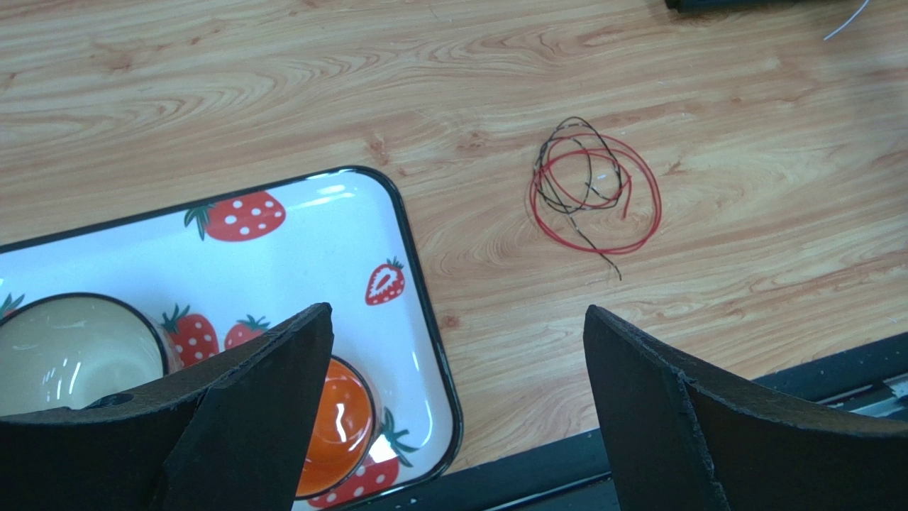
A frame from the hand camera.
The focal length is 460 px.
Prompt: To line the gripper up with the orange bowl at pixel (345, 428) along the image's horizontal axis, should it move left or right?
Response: left

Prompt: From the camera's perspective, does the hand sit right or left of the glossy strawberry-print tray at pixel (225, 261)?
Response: right

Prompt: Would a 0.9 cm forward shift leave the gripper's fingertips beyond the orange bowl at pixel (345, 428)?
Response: no

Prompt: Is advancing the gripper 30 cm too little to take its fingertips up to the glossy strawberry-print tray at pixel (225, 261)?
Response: no

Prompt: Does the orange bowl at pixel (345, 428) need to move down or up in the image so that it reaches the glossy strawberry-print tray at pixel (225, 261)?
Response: up

